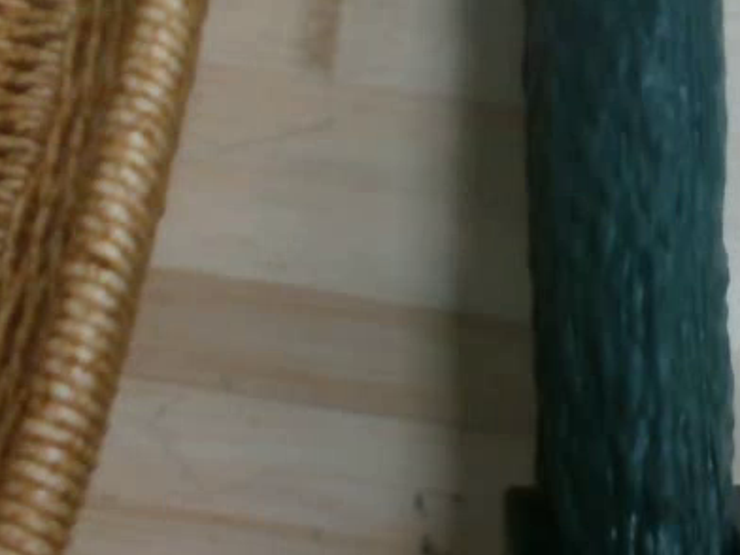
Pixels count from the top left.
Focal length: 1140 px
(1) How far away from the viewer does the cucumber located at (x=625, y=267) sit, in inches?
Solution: 6.2in from the camera.
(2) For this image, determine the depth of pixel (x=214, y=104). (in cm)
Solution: 24.4cm.
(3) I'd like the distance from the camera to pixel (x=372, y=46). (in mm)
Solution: Approximately 247mm.
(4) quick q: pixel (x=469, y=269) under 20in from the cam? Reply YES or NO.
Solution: YES
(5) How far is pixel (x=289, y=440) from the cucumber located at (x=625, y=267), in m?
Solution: The distance is about 0.090m.
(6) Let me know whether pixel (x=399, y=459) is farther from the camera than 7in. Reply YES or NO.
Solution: YES
